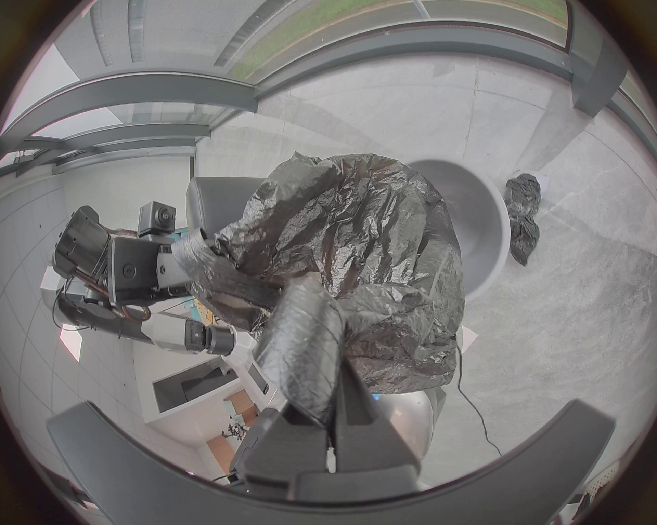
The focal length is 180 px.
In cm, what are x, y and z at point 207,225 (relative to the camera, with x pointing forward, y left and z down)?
(34.6, 27.1, -8.4)

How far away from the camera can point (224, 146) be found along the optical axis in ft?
4.33

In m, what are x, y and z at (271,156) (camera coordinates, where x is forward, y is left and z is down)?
(0.842, 0.304, -0.572)

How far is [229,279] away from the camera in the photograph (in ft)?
0.34

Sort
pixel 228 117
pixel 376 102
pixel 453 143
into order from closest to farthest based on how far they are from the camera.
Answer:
pixel 453 143 < pixel 376 102 < pixel 228 117

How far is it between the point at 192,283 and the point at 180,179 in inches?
153.74

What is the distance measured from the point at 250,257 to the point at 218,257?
0.068 ft

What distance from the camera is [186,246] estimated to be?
9.2cm

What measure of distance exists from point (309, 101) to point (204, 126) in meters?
1.98

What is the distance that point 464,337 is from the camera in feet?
1.34

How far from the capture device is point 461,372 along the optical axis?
420mm

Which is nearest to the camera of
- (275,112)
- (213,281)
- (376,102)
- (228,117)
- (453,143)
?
(213,281)

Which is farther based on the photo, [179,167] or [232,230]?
[179,167]

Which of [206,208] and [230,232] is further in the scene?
[206,208]

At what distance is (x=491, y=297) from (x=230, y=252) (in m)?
0.54

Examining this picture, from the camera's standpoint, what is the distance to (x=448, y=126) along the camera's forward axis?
0.32m

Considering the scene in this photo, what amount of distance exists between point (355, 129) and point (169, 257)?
62.4 centimetres

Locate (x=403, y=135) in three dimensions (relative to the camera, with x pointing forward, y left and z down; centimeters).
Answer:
(40.6, -21.0, -35.5)

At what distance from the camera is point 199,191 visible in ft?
1.14

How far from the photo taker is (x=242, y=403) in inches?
144.59

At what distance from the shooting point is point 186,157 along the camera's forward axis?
2452mm

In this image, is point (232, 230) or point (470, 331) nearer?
point (232, 230)

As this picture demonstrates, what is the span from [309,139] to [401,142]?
1.319ft
